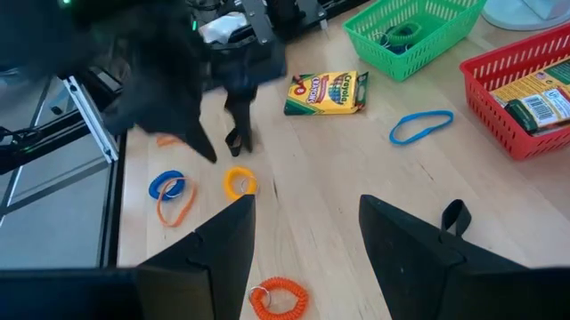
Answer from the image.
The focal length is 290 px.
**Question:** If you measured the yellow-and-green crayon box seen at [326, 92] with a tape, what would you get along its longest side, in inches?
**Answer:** 4.3

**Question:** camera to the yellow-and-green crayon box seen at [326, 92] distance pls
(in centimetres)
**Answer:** 40.8

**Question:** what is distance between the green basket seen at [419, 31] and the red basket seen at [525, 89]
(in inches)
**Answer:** 6.5

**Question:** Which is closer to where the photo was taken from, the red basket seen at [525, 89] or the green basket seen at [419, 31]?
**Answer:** red basket

